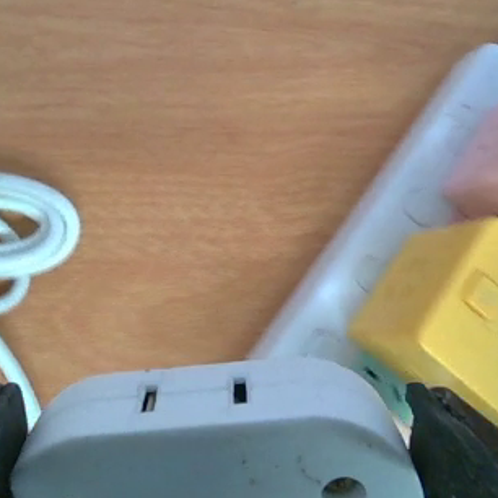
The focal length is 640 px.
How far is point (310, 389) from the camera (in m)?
0.084
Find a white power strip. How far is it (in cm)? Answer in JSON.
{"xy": [257, 477], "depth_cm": 7.9}
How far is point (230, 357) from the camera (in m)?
0.293
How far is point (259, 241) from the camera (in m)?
0.307
